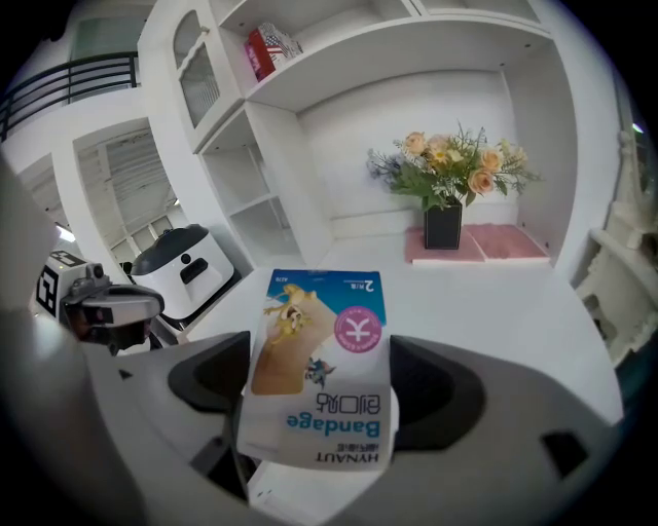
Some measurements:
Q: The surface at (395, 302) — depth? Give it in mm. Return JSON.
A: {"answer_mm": 291}
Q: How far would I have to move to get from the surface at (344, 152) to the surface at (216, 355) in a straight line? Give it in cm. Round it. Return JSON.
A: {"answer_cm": 59}
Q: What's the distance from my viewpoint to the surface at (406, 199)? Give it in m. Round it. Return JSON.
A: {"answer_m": 0.46}
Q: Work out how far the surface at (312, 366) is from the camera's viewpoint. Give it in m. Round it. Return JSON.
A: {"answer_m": 0.08}
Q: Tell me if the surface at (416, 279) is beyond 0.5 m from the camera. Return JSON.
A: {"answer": false}
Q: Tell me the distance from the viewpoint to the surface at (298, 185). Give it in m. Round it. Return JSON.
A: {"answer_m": 0.43}
